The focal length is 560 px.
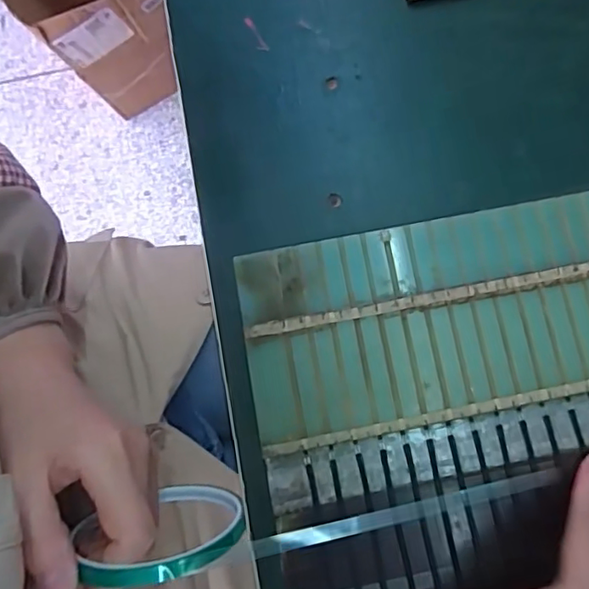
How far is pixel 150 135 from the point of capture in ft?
3.68

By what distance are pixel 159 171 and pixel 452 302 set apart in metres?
0.93

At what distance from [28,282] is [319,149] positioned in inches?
7.01

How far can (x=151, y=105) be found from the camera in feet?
3.68

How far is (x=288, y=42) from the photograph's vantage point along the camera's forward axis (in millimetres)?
315

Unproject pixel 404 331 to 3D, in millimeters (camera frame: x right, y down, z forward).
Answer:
(57, 18, 282)

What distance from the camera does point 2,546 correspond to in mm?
230

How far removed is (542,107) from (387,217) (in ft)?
0.36

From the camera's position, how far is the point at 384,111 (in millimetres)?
303

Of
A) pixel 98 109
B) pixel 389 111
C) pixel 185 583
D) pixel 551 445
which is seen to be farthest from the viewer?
pixel 98 109

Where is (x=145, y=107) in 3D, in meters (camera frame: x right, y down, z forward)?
(-0.289, -0.373, 1.122)

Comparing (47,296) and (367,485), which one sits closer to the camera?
(367,485)

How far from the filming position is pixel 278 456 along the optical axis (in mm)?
283

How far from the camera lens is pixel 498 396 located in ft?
0.89

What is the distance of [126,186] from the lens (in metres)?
1.12

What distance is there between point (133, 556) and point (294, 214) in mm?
175

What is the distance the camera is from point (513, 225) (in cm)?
28.7

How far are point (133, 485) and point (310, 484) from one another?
3.19 inches

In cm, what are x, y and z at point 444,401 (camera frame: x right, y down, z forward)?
(7.5, 5.2, 27.5)

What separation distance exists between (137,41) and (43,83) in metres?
0.32

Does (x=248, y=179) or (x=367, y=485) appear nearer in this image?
(x=367, y=485)

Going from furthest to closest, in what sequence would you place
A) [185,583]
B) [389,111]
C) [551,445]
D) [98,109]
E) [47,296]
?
1. [98,109]
2. [185,583]
3. [47,296]
4. [389,111]
5. [551,445]

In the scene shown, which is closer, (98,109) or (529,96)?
(529,96)
